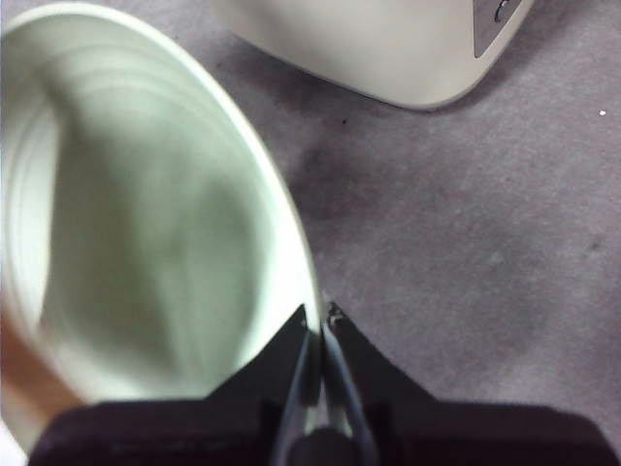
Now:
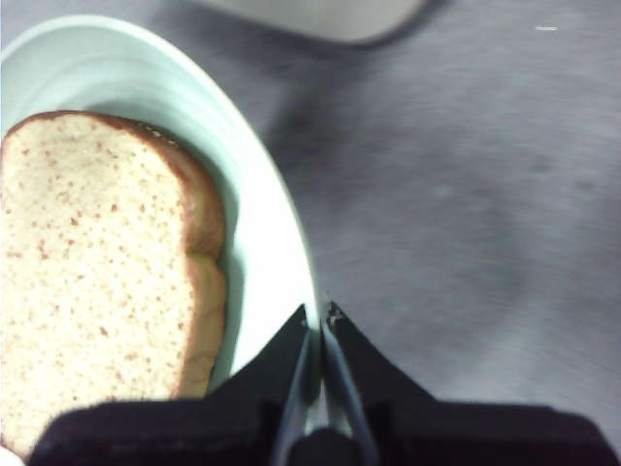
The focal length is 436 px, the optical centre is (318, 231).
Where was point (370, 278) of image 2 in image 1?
[412, 335]
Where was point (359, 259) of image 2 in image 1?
[402, 315]
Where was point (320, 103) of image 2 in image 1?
[373, 158]
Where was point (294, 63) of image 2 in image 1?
[351, 118]
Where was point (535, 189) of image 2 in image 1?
[586, 266]
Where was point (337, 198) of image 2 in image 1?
[383, 251]
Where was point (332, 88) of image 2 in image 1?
[386, 146]
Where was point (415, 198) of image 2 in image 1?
[464, 260]
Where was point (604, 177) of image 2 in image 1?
out of view
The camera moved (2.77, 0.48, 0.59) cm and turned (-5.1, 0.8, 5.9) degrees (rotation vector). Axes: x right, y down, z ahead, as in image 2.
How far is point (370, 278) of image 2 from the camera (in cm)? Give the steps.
Match in image 1: (412, 335)
Lens distortion: small
Without the rotation = (412, 335) rotated by (5.1, -0.8, -5.9) degrees = (412, 285)
Parallax in x = 412 − 370 = 42 px
Pixels from centre = 412 − 318 = 94 px
Depth = (focal length × move right − pixels from centre × move ahead) / parallax = (436 × 2.77 − 94 × 0.59) / 42 = (1207.72 − 55.46) / 42 = 1152.26 / 42 = 27.4 cm
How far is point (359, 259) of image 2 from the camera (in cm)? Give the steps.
Match in image 1: (402, 315)
Lens distortion: small
Without the rotation = (402, 315) rotated by (5.1, -0.8, -5.9) degrees = (401, 267)
Parallax in x = 401 − 359 = 42 px
Pixels from centre = 401 − 318 = 83 px
Depth = (focal length × move right − pixels from centre × move ahead) / parallax = (436 × 2.77 − 83 × 0.59) / 42 = (1207.72 − 48.97) / 42 = 1158.75 / 42 = 27.6 cm
